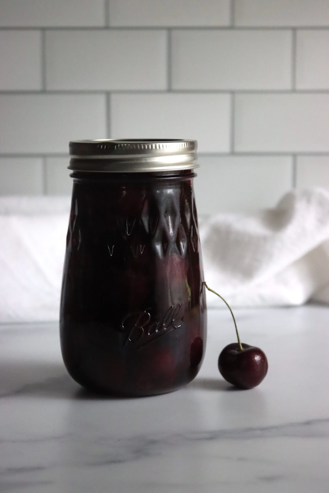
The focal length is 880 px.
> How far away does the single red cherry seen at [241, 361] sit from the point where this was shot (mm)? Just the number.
563
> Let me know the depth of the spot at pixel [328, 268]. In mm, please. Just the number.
802
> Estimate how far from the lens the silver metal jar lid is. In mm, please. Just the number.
514
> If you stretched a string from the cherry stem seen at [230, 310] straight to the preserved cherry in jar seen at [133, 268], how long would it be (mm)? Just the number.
89
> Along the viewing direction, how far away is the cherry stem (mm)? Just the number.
579
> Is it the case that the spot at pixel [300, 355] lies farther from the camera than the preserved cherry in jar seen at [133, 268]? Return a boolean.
true
